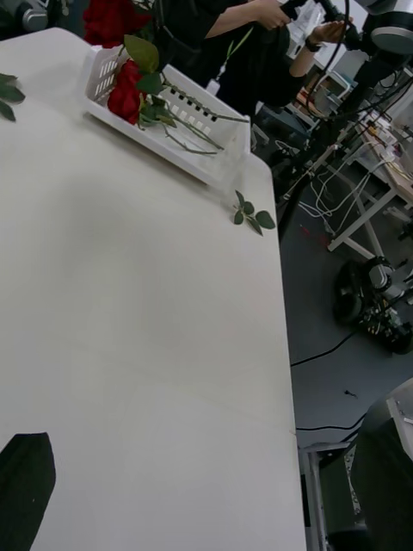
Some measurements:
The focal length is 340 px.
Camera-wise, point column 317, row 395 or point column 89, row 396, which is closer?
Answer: point column 89, row 396
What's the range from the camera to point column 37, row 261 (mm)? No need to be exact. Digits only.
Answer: 418
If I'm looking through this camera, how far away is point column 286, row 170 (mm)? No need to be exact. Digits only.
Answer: 1076
